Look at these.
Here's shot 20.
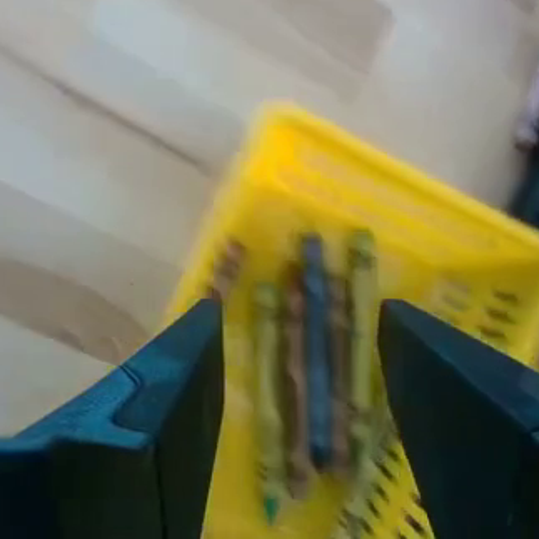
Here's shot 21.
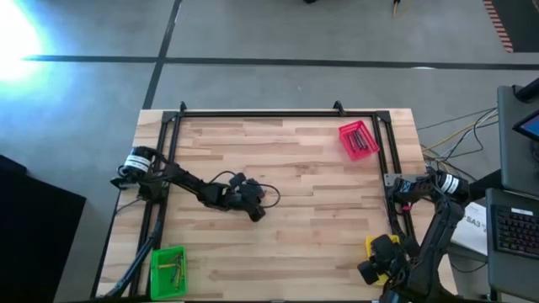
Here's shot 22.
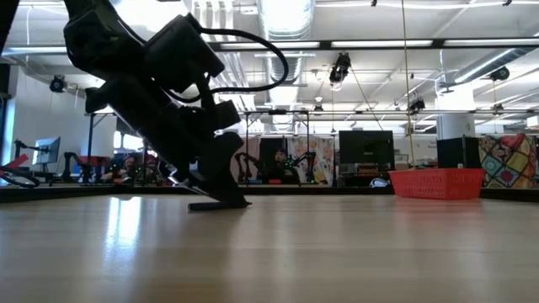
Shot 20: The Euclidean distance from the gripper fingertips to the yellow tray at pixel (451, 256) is 117 millimeters.
